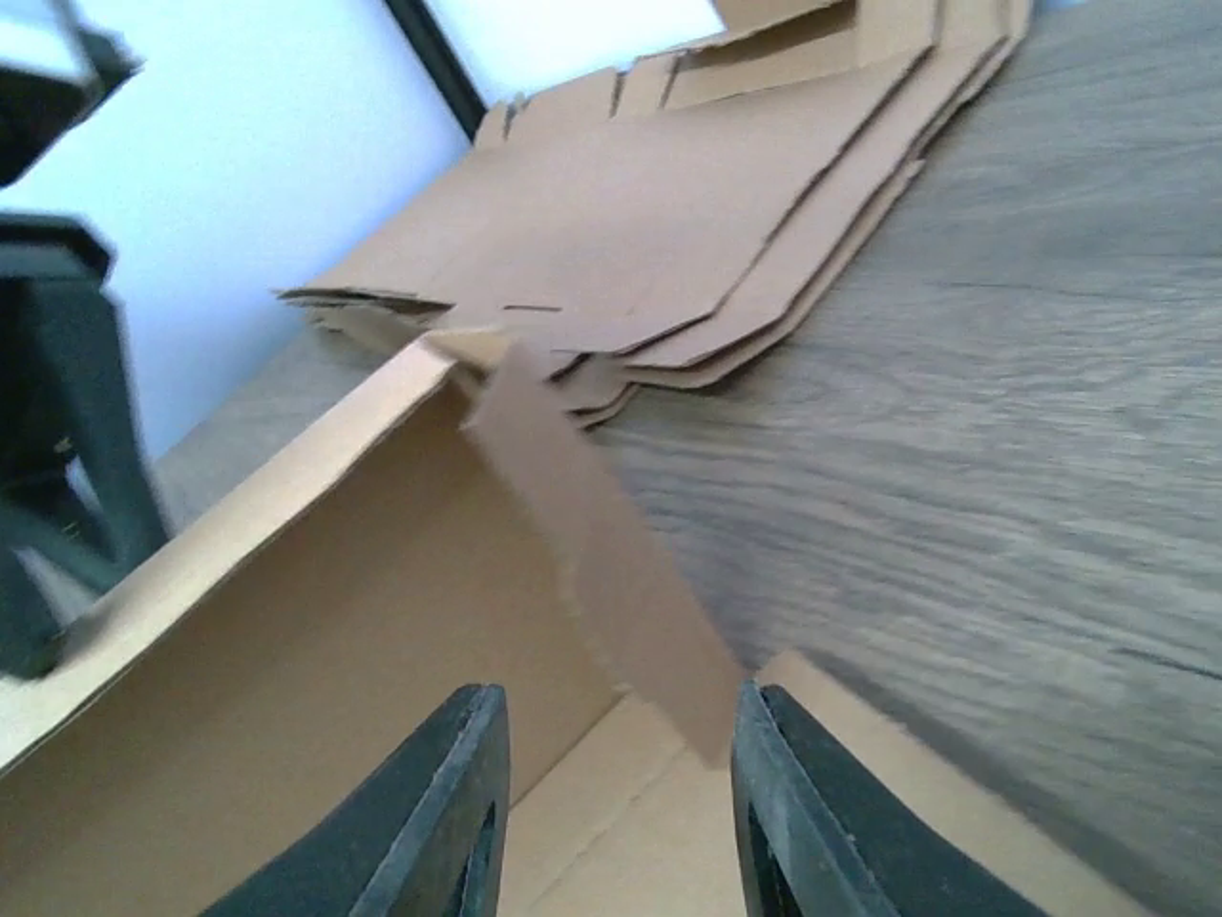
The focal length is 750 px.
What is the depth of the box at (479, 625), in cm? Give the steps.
True size ≈ 14.5 cm
Endpoints: (90, 625), (711, 625)
Apparent size = 711 - 90 = 621 px
Depth = focal length · true size / apparent size = 750 · 14.5 / 621 = 17.5 cm
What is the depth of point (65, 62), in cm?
13.9
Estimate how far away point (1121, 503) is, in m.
0.203
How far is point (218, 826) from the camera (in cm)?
17.8
